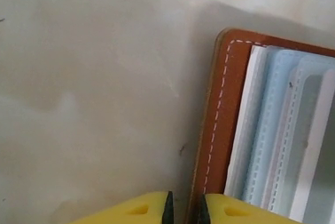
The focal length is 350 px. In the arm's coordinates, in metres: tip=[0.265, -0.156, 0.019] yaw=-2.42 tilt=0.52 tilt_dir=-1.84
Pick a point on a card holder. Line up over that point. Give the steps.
Card holder: pixel (219, 124)
Going straight down, the gripper lands at: (185, 207)
Gap right in the image ≈ 0.009 m
Gap up in the image ≈ 0.023 m
Image right, in the arm's axes = (cos(yaw), sin(yaw)) = (cos(-2.42), sin(-2.42)) = (-0.751, -0.661)
Image up, in the arm's axes = (-sin(yaw), cos(yaw)) = (0.661, -0.751)
Move = gap right × image right + gap up × image up = 0.009 × (-0.751, -0.661) + 0.023 × (0.661, -0.751) = (0.008, -0.023) m
Target = tip + move = (0.265, -0.156) + (0.008, -0.023) = (0.273, -0.179) m
Length of the move = √(0.008² + (-0.023)²) = 0.024 m
Lined up to begin with (within 0.02 m)? 0.024 ≥ 0.02, so no
